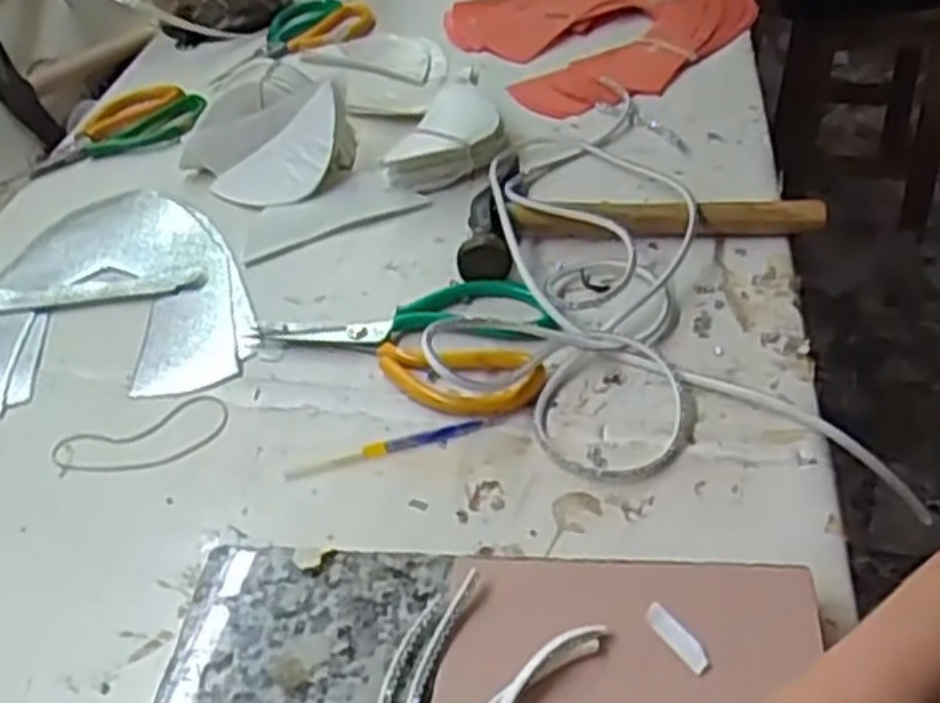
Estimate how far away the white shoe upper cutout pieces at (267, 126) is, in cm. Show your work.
Edge pixels: (182, 141), (356, 141)
Actual size across the view ≈ 13.3 cm
Size in the image = 356 − 182 = 174 px
Focal length ≈ 970 px
Distance = focal length × actual size ÷ size in the image = 970 × 13.3 ÷ 174 = 74.1 cm
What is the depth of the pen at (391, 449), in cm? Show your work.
Edge pixels: (285, 473), (503, 418)
Actual size across the view ≈ 12.4 cm
Size in the image = √((503 − 285)² + (473 − 418)²) = 225 px
Distance = focal length × actual size ÷ size in the image = 970 × 12.4 ÷ 225 = 53.5 cm
